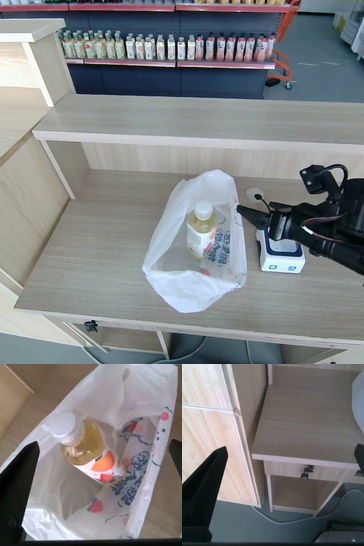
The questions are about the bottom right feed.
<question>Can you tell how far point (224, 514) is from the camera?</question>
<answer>106.6 centimeters</answer>
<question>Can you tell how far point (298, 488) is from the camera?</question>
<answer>102.9 centimeters</answer>
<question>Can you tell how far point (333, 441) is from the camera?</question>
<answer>49.3 centimeters</answer>
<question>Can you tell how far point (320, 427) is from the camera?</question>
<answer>52.4 centimeters</answer>
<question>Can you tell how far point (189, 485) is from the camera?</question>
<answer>8.9 centimeters</answer>
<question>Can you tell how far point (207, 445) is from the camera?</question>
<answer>54.2 centimeters</answer>
